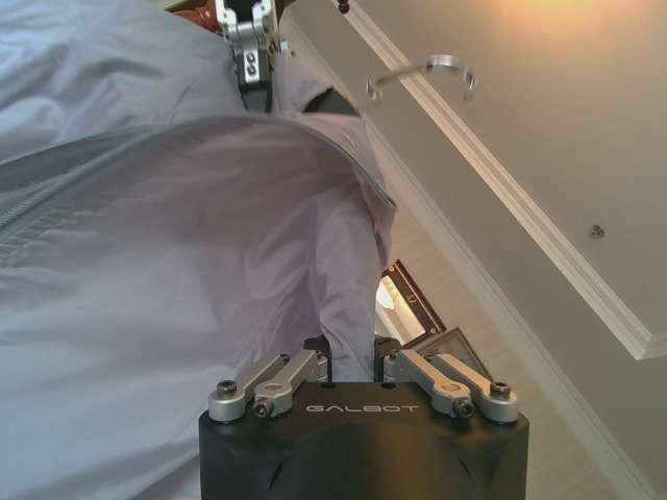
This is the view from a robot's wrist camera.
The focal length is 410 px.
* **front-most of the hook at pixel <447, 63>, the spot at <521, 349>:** the hook at pixel <447, 63>
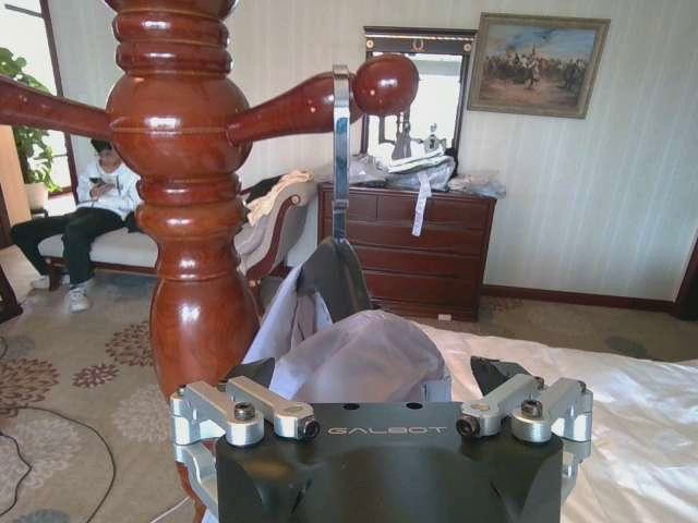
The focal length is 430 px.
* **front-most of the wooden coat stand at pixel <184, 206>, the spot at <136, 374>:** the wooden coat stand at pixel <184, 206>
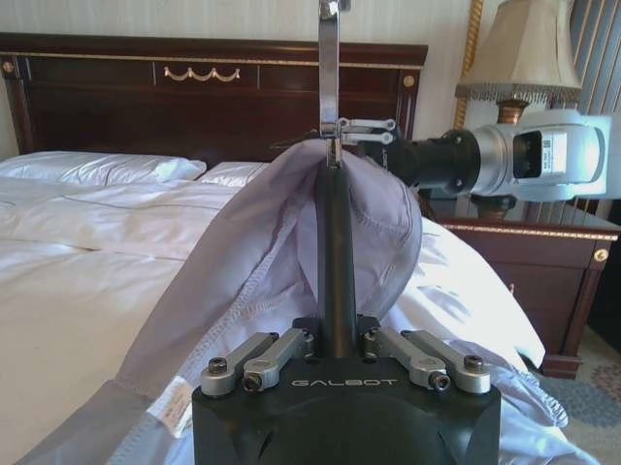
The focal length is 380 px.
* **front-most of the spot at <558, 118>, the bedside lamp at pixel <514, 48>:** the spot at <558, 118>
